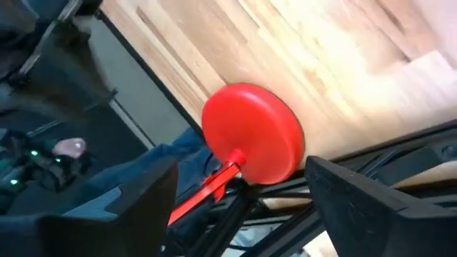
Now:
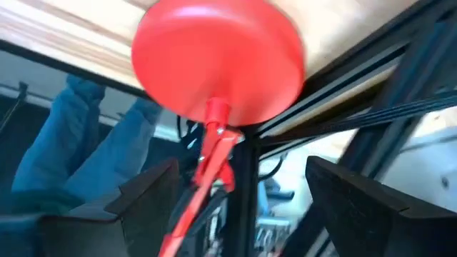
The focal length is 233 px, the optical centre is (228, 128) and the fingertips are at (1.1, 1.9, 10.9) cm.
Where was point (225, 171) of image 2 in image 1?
[220, 190]
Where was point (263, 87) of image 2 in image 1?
[270, 160]
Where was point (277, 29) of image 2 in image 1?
[291, 128]
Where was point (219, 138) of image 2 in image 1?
[227, 167]
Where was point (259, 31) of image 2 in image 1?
[280, 124]
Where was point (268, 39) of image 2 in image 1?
[284, 132]
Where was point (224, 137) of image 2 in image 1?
[231, 167]
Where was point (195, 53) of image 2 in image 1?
[240, 117]
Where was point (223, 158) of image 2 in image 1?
[224, 180]
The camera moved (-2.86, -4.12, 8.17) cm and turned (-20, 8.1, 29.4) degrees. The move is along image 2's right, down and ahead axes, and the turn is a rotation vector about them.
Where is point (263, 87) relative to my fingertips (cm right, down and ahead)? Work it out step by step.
Same point in image 1: (270, 160)
Lens distortion: small
Corrected for the turn = (270, 160) rotated by (20, -8.1, -29.4) degrees = (228, 64)
Parallax in x = 228 - 263 = -35 px
Pixels from centre = 228 - 228 = 0 px
Depth = (focal length * move right - pixels from centre * move ahead) / parallax = (233 * (-2.86) - 0 * 8.17) / (-35) = (-666.38 - 0) / (-35) = -666.38 / (-35) = 19.0 cm
Right of the camera = (x - centre x) * depth / focal length = (263 - 228) * 19.0 / 233 = 2.9 cm
Down from the camera = (y - centre y) * depth / focal length = (87 - 128) * 19.0 / 233 = -3.3 cm
From the fingertips = (right, down, depth) - fingertips = (2.9, -3.3, 19.0) - (1.1, 1.9, 10.9) = (1.8, -5.2, 8.1) cm
Between the fingers? no
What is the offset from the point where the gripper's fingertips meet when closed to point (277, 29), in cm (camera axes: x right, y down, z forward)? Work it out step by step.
Same point in image 1: (291, 128)
Lens distortion: small
Corrected for the turn = (291, 128) rotated by (20, -8.1, -29.4) degrees = (232, 23)
Parallax in x = 232 - 277 = -45 px
Pixels from centre = 232 - 228 = 4 px
Depth = (focal length * move right - pixels from centre * move ahead) / parallax = (233 * (-2.86) - 4 * 8.17) / (-45) = (-666.38 - 32.68) / (-45) = -699.06 / (-45) = 15.5 cm
Right of the camera = (x - centre x) * depth / focal length = (277 - 228) * 15.5 / 233 = 3.3 cm
Down from the camera = (y - centre y) * depth / focal length = (29 - 128) * 15.5 / 233 = -6.6 cm
From the fingertips = (right, down, depth) - fingertips = (3.3, -6.6, 15.5) - (1.1, 1.9, 10.9) = (2.2, -8.5, 4.6) cm
Between the fingers? no
